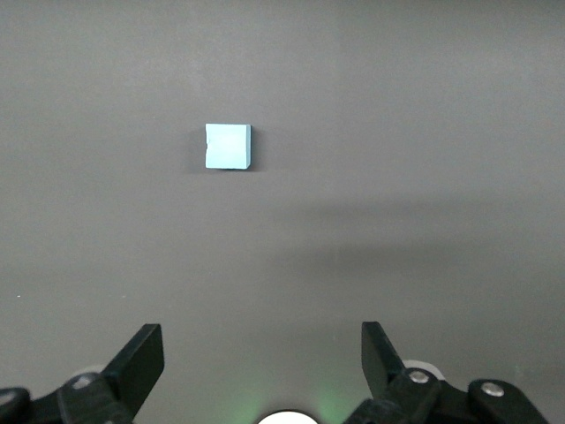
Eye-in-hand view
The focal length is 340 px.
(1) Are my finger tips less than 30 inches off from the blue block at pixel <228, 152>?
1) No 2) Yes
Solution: 2
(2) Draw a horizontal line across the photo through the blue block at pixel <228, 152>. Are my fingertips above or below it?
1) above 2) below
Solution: 2
